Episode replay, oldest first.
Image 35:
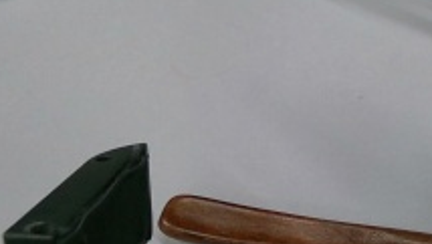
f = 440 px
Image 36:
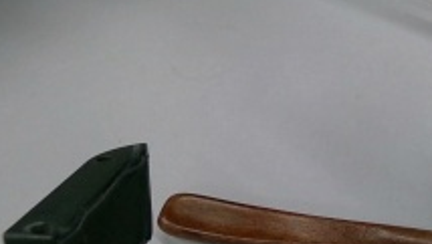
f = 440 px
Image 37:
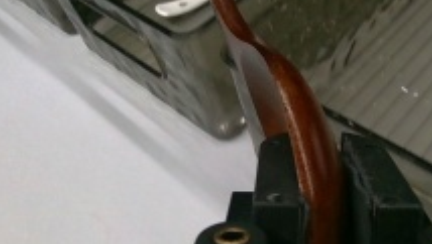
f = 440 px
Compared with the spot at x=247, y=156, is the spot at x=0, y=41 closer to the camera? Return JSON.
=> {"answer": false}
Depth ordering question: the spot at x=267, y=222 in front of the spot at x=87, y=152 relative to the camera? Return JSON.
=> {"answer": true}
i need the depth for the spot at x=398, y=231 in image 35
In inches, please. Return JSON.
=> {"answer_in": 5.0}
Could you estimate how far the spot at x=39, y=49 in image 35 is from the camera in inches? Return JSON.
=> {"answer_in": 10.1}
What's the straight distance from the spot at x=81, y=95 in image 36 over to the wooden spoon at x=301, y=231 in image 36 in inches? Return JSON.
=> {"answer_in": 5.3}
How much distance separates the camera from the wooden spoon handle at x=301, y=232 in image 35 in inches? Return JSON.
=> {"answer_in": 5.4}
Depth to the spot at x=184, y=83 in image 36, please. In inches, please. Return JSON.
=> {"answer_in": 8.2}
